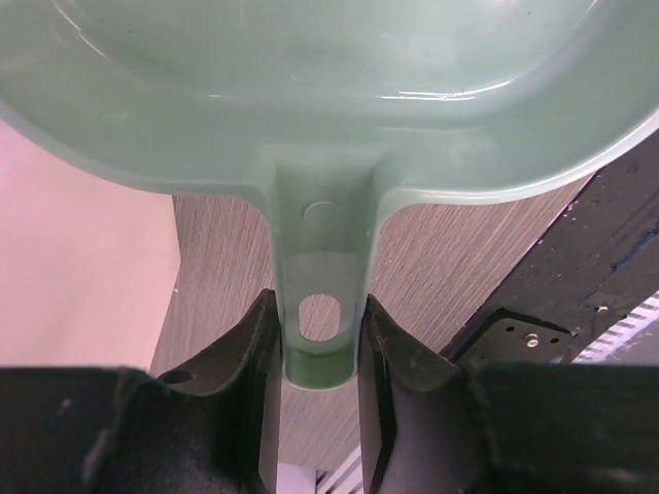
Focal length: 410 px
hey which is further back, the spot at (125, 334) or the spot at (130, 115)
Farther: the spot at (125, 334)
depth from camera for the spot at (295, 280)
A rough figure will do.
It's 109 mm away.
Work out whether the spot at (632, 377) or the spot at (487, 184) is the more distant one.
I think the spot at (487, 184).
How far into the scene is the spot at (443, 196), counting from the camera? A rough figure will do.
Approximately 87 mm.
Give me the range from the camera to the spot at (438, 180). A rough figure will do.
Its depth is about 89 mm.
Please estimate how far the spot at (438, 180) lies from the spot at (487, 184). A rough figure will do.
Just about 11 mm.
